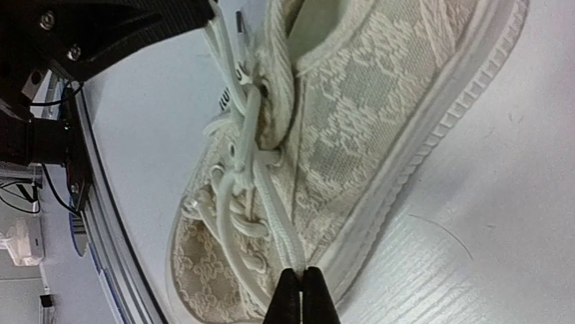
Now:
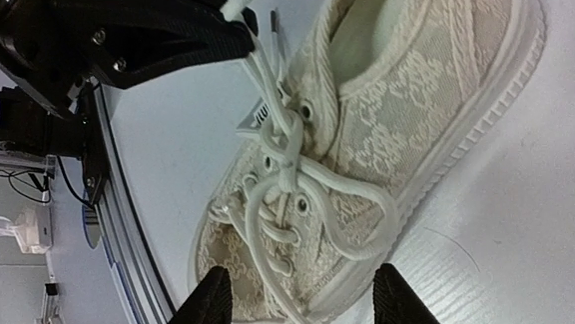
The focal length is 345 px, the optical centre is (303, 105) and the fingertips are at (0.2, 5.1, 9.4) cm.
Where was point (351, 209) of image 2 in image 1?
[321, 195]
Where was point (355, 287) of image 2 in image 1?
[338, 282]
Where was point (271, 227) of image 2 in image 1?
[240, 221]
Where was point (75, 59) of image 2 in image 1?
[29, 53]
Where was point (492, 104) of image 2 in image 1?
[474, 74]
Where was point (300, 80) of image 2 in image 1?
[255, 55]
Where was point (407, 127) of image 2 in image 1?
[376, 98]
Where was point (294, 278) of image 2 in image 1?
[269, 274]
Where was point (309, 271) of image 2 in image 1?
[283, 266]
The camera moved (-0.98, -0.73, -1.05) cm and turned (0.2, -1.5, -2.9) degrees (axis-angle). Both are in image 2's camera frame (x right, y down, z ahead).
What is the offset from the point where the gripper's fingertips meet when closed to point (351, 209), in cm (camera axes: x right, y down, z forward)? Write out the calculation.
In image 1: (321, 195)
Lens distortion: too large to triangulate
Estimated depth ≈ 11.6 cm
Right of the camera = (x - centre x) * depth / focal length = (351 - 303) * 11.6 / 345 = 1.6 cm
Down from the camera = (y - centre y) * depth / focal length = (209 - 105) * 11.6 / 345 = 3.5 cm
Offset = (right, down, depth) - fingertips = (1.6, 3.5, 11.6) - (0.2, 5.1, 9.4) = (1.4, -1.6, 2.2) cm
If I closed now, would that point be between the fingertips? no
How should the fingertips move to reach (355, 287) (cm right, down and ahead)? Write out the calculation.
In image 1: (338, 282)
Lens distortion: too large to triangulate
Estimated depth ≈ 13.8 cm
Right of the camera ≈ 2.4 cm
Down from the camera ≈ 8.1 cm
Offset = (right, down, depth) - fingertips = (2.4, 8.1, 13.8) - (0.2, 5.1, 9.4) = (2.2, 3.0, 4.4) cm
If I closed now, would that point be between the fingertips? no
